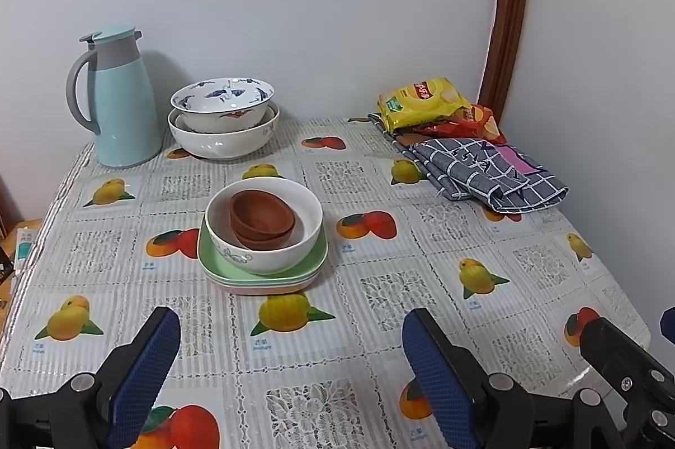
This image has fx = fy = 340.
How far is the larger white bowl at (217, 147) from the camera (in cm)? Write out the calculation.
Physical size ~ 16.8 cm
Edges: (173, 136), (275, 129)
Size in pixels = sqrt((275 - 173)**2 + (136 - 129)**2) = 102 px
Distance = focal length * physical size / size in pixels = 340 * 16.8 / 102 = 56.0 cm
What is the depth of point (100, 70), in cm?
44.6
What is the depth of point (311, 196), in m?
0.381
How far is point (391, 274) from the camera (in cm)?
39.3
